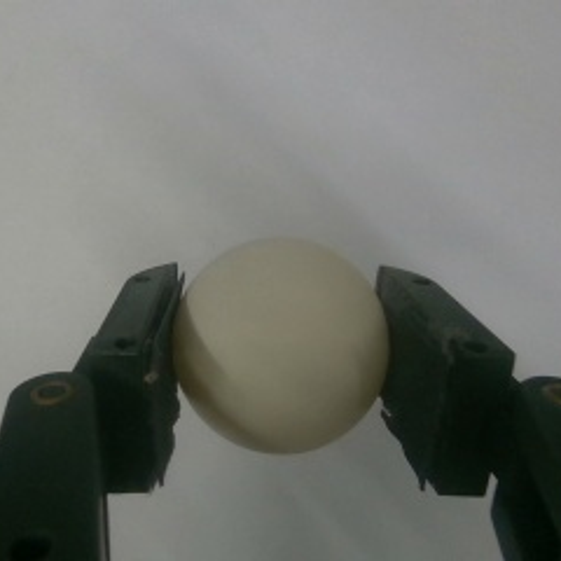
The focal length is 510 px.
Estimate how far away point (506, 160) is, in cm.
21.0
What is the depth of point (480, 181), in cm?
20.8
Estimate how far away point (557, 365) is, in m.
0.19
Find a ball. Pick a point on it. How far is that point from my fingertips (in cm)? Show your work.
Where the fingertips would meet: pixel (266, 309), depth ≈ 11.2 cm
Ball: pixel (276, 344), depth ≈ 8.4 cm
Forward = object depth − fingertip depth = 8.4 − 11.2 = -2.8 cm
Right of the fingertips ≈ 0.0 cm
Down from the fingertips ≈ 0.4 cm
Distance = √(forward² + right² + down²) = √((-2.8)² + 0.0² + 0.4²) = 2.8 cm
